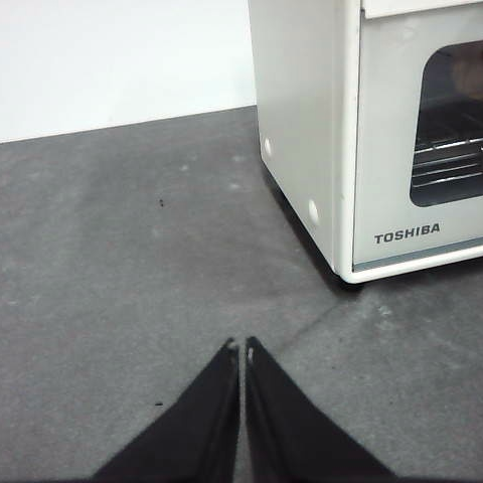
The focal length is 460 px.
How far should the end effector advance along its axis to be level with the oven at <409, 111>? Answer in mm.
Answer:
In the pointing direction, the distance still to close between the jaws and the oven at <409, 111> is 122 mm.
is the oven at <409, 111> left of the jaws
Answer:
No
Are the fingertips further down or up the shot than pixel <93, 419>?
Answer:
In the shot, the fingertips appear further up.
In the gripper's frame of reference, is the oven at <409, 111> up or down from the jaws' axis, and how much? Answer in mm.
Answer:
For the arm to point straight at the oven at <409, 111>, its up/down shift in the tool frame is 53 mm up.
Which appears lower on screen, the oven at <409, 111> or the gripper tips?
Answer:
In the picture, the gripper tips appear lower than the oven at <409, 111>.
